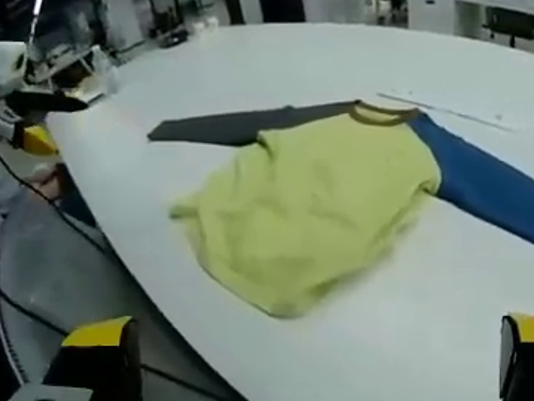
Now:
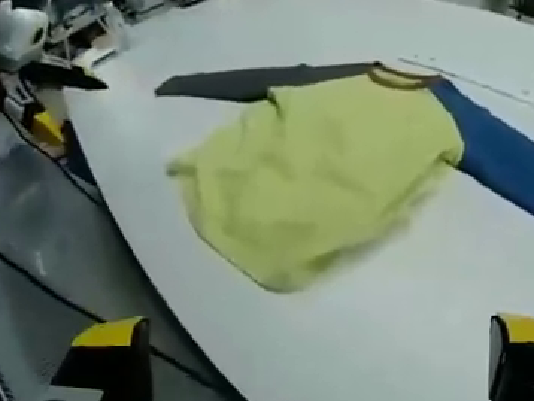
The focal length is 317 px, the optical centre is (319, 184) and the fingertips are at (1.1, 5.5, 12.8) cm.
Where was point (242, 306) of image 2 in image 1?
[251, 333]
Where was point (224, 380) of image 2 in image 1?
[236, 394]
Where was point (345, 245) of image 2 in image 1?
[340, 273]
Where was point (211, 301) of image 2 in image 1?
[221, 330]
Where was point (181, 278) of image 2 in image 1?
[192, 311]
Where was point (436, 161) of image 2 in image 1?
[416, 191]
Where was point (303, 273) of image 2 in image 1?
[305, 299]
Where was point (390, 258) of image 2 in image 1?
[382, 282]
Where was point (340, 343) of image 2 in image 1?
[343, 359]
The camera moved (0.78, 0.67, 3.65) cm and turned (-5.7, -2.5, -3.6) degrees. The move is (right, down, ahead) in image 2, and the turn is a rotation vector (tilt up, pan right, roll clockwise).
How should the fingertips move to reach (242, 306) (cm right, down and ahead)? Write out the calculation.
Same point in image 1: (251, 333)
Lens distortion: too large to triangulate
Depth ≈ 26.6 cm
Right of the camera ≈ -6.9 cm
Down from the camera ≈ 11.0 cm
From the fingertips = (right, down, depth) - fingertips = (-6.9, 11.0, 26.6) - (1.1, 5.5, 12.8) = (-8.0, 5.5, 13.8) cm
If I closed now, would that point be between the fingertips? no
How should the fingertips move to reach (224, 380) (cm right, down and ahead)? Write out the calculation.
Same point in image 1: (236, 394)
Lens distortion: too large to triangulate
Depth ≈ 21.8 cm
Right of the camera ≈ -7.9 cm
Down from the camera ≈ 16.3 cm
From the fingertips = (right, down, depth) - fingertips = (-7.9, 16.3, 21.8) - (1.1, 5.5, 12.8) = (-9.0, 10.8, 9.0) cm
If I closed now, would that point be between the fingertips? no
